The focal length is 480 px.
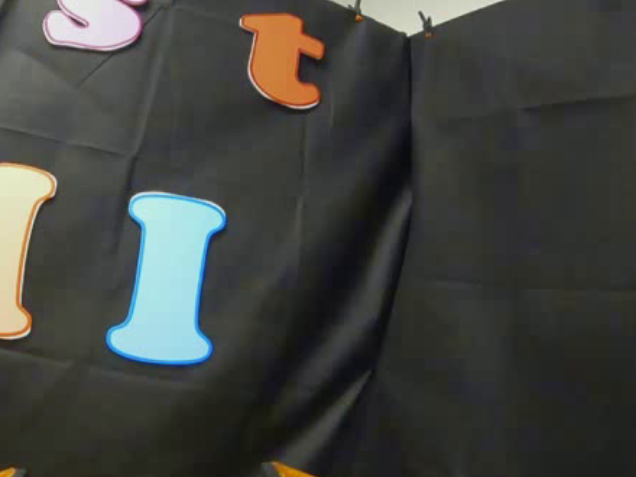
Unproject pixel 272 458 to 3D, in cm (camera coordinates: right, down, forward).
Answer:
(-5.8, 47.9, 81.1)

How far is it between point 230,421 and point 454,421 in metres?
0.411

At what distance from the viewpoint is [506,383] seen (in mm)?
737

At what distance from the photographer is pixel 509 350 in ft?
2.495

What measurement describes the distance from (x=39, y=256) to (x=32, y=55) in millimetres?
431

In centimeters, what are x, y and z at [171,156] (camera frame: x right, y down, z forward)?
(-24.8, -16.4, 76.8)

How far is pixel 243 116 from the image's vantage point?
867 millimetres

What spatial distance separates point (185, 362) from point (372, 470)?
47.6 centimetres

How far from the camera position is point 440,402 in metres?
0.814

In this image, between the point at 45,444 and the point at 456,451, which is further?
the point at 456,451

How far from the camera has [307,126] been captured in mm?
947

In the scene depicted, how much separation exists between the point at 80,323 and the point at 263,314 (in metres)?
0.314

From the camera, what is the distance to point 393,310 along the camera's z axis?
38.75 inches

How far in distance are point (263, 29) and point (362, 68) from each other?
266 millimetres

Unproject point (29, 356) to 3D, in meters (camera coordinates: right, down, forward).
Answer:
(-0.411, 0.199, 0.561)

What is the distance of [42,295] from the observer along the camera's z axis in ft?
1.950

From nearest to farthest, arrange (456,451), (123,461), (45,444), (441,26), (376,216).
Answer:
(45,444) → (123,461) → (456,451) → (376,216) → (441,26)

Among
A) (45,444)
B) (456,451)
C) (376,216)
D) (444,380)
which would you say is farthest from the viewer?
(376,216)

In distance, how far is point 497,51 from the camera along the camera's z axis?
98.6cm

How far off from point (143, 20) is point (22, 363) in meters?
0.766

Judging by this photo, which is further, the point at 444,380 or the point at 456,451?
the point at 444,380

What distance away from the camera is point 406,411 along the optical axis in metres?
0.852

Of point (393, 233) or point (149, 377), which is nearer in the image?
point (149, 377)
